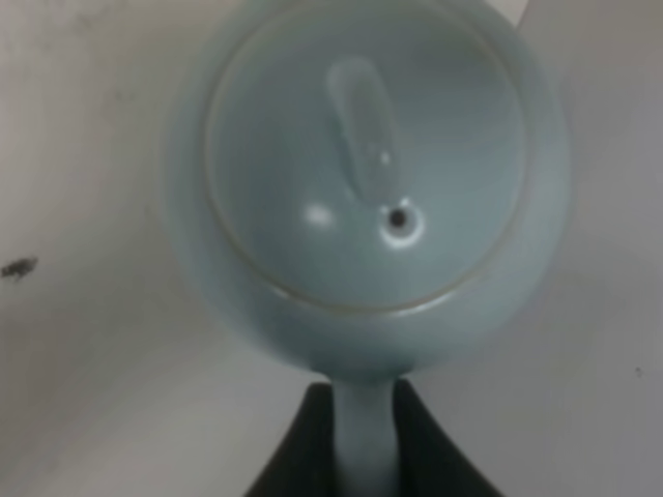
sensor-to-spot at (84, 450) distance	25 cm
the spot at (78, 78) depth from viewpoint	17 cm
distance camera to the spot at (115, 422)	25 cm
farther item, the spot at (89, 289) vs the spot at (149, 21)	The spot at (89, 289)
